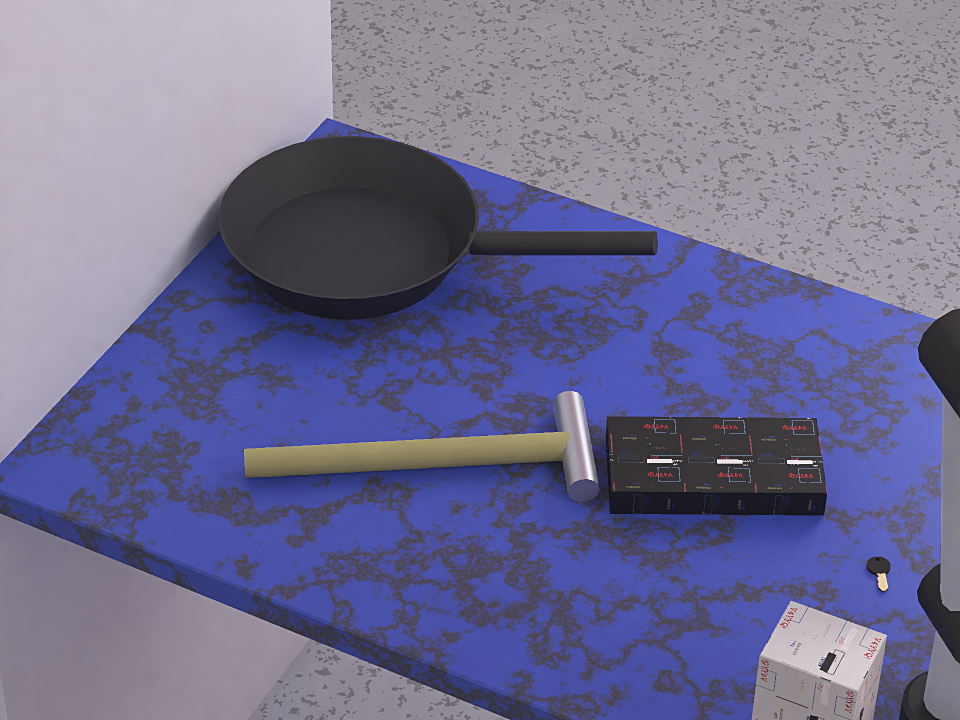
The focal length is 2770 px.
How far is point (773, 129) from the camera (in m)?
3.885
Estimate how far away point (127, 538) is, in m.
2.294
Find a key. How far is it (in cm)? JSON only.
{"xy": [879, 570], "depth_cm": 227.7}
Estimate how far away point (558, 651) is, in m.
2.208
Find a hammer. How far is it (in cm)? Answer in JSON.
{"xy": [448, 452], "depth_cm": 234.6}
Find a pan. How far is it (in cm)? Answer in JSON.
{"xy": [372, 227], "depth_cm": 259.9}
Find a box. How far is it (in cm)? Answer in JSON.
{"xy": [715, 466], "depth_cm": 233.0}
